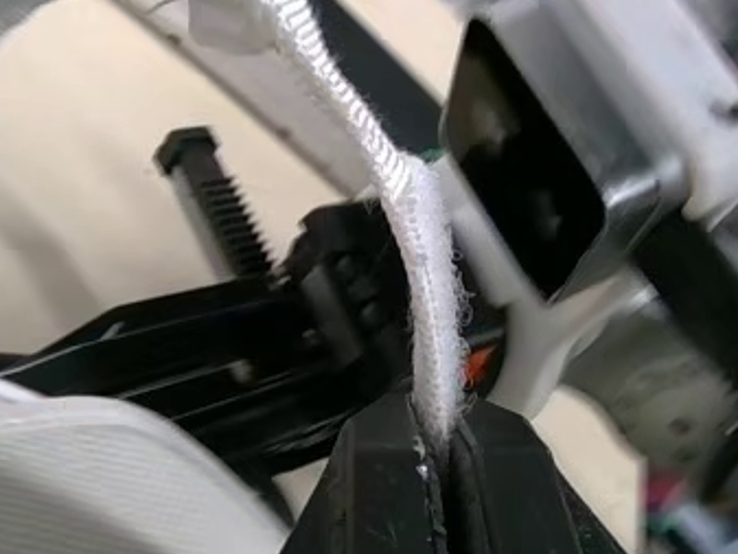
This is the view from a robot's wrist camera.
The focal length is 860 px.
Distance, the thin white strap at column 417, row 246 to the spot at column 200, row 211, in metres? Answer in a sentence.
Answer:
Measured in 3D, the distance from the thin white strap at column 417, row 246 to the spot at column 200, row 211 is 0.108 metres.
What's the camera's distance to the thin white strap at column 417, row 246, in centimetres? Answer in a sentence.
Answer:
Looking through the camera, the thin white strap at column 417, row 246 is about 9.4 centimetres away.
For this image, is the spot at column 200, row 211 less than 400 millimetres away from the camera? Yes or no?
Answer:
Yes
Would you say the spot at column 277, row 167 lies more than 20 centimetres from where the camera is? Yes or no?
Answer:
Yes
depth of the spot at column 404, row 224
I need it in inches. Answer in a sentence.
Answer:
The spot at column 404, row 224 lies at roughly 3.6 inches from the camera.
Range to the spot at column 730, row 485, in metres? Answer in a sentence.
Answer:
The spot at column 730, row 485 is at a depth of 0.235 metres.
